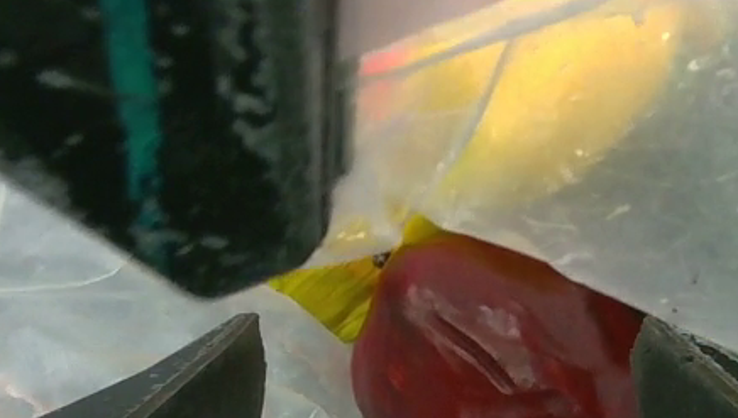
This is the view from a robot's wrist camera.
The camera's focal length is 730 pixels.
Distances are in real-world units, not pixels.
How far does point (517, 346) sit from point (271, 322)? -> 11.8 centimeters.
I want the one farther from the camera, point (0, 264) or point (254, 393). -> Point (0, 264).
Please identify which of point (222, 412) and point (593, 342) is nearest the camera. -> Point (222, 412).
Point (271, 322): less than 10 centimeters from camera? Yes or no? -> No.
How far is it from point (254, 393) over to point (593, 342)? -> 7.1 centimeters.
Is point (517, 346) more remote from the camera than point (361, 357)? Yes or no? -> No.
